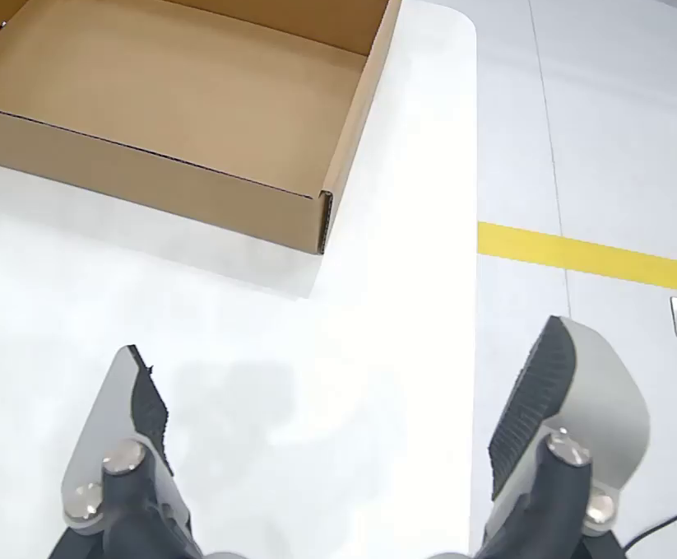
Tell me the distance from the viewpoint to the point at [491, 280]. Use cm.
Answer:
~86.9 centimeters
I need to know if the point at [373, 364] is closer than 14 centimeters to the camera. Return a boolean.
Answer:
False
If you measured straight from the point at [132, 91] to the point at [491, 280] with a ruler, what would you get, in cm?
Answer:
~76.4 centimeters
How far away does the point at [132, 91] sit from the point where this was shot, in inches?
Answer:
~12.0 inches
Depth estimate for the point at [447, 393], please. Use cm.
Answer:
~24.0 centimeters
